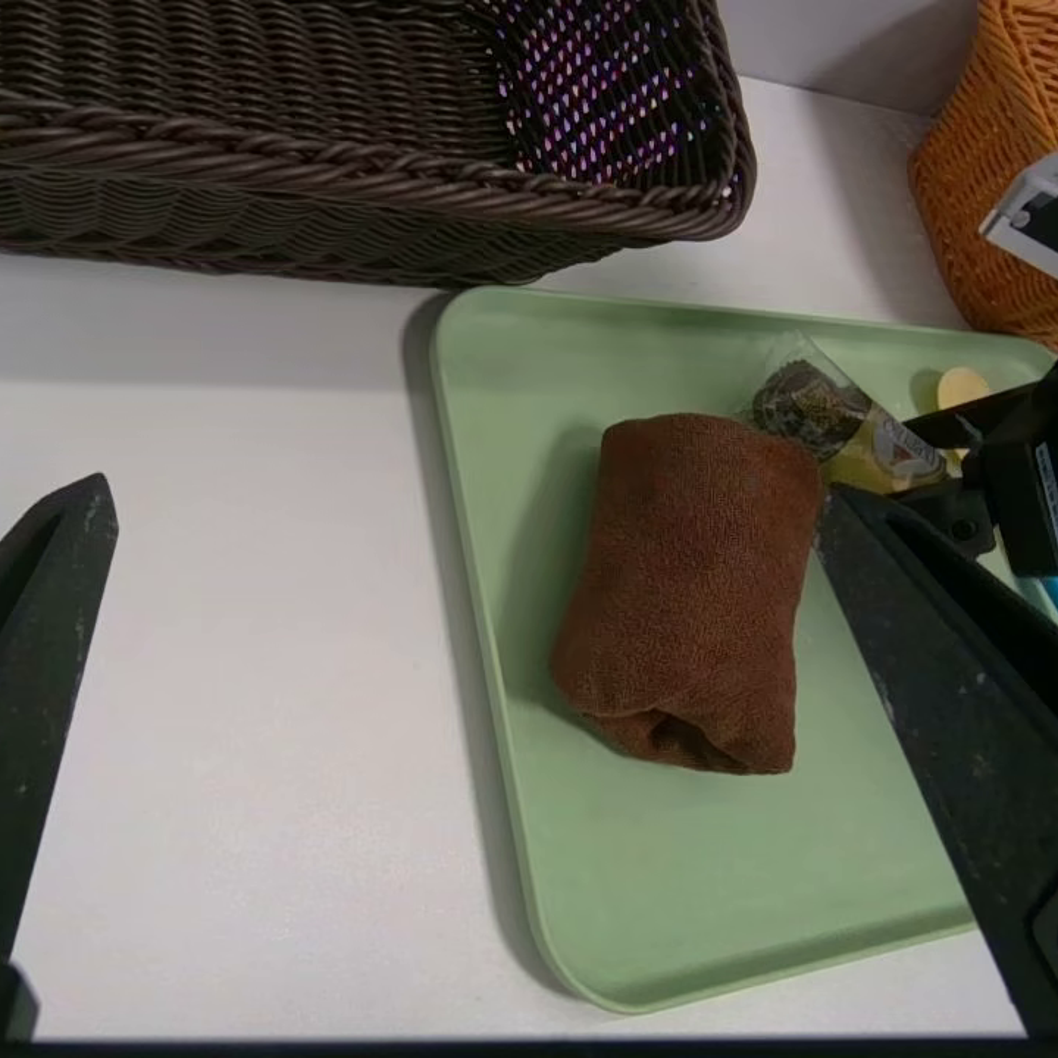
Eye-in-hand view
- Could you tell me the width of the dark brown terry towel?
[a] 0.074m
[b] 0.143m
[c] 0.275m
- a
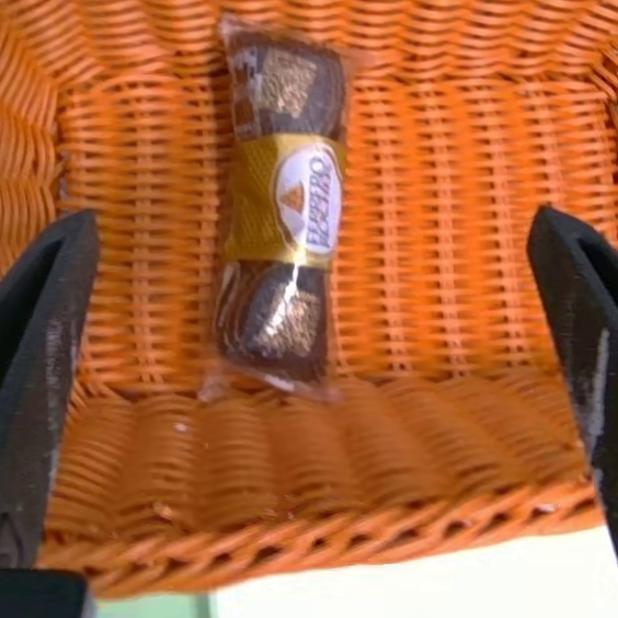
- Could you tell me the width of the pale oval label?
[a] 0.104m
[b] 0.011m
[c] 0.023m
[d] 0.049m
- c
